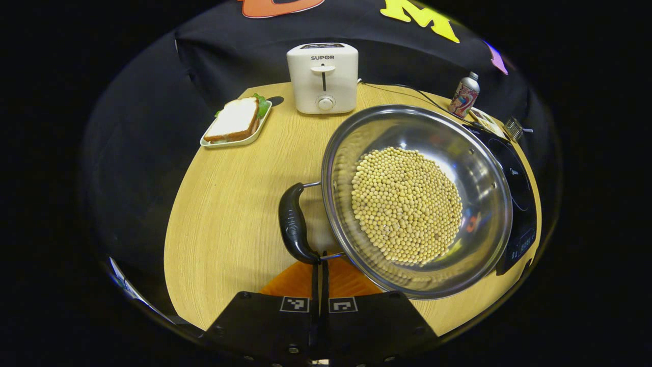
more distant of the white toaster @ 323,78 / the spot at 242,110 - The spot at 242,110
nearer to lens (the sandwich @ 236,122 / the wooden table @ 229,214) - The wooden table
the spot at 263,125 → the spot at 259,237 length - 0.23 m
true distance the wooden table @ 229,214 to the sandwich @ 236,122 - 0.19 m
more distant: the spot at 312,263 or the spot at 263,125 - The spot at 263,125
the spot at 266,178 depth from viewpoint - 0.23 m
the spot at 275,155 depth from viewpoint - 0.25 m
